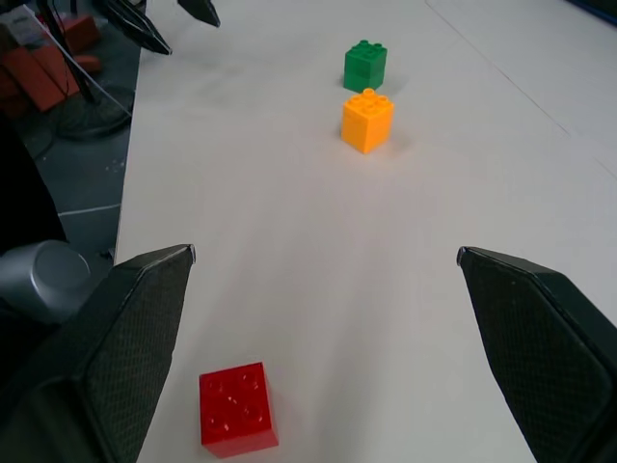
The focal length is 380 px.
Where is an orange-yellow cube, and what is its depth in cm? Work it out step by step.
Pixel: (367, 111)
Endpoints: (361, 151), (372, 88)
Span in the image = √((372 − 361)² + (151 − 88)²) = 64 px
Real span ≈ 5.3 cm
Distance from the camera = focal length × real span / span in the image = 380 × 5.3 / 64 = 31.5 cm
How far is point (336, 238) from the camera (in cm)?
27.1
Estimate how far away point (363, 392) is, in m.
0.20
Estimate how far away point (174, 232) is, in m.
0.28
